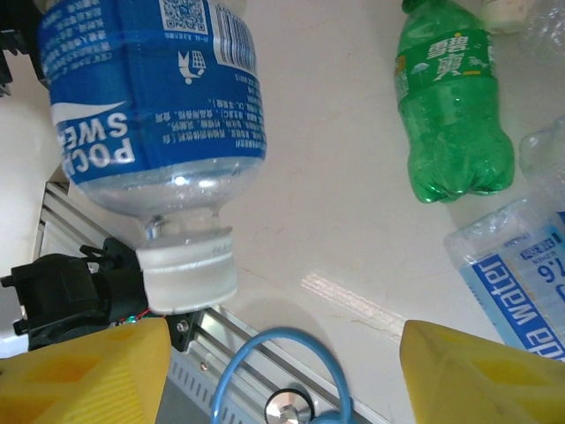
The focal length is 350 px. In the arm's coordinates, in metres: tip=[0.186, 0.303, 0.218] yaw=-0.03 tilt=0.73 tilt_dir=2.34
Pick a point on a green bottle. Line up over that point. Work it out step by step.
Green bottle: at (450, 106)
Spot straight below the gripper: (426, 260)
Offset right in the picture ≈ 0.024 m
Offset up in the picture ≈ 0.099 m
Picture right, in the arm's axes = (cos(yaw), sin(yaw)) = (cos(-0.03), sin(-0.03)) = (1.000, -0.030)
Picture up, in the arm's axes = (-sin(yaw), cos(yaw)) = (0.030, 1.000)
Move = offset right × picture right + offset up × picture up = 0.024 × (1.000, -0.030) + 0.099 × (0.030, 1.000) = (0.027, 0.098) m
New position = tip + move = (0.186, 0.303) + (0.027, 0.098) = (0.213, 0.401) m
Distance to move = √(0.027² + 0.098²) = 0.102 m
Lined up before moving (within 0.02 m)? 0.102 ≥ 0.02, so no
